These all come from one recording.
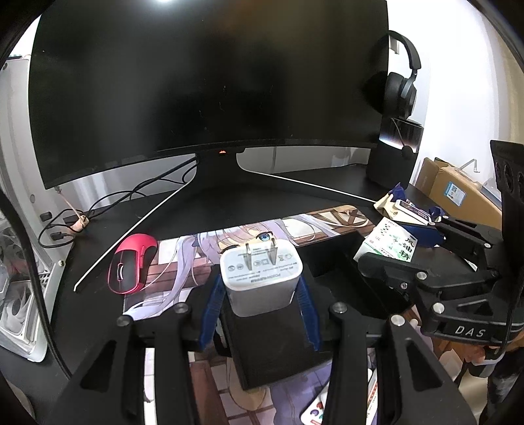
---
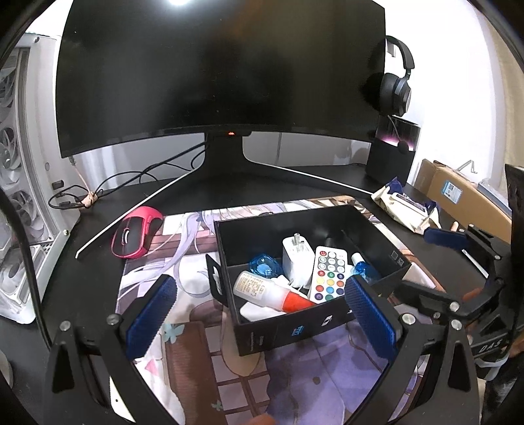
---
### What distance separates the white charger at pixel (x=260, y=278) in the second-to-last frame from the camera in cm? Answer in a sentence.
It's about 9.6 cm away.

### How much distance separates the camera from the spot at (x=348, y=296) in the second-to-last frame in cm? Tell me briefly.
Somewhere near 22.7 cm.

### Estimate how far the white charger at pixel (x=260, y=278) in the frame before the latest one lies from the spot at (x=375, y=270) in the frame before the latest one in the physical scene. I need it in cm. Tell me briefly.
approx 8.0 cm

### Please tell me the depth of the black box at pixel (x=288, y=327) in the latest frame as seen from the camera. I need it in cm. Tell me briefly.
Around 13.4 cm.

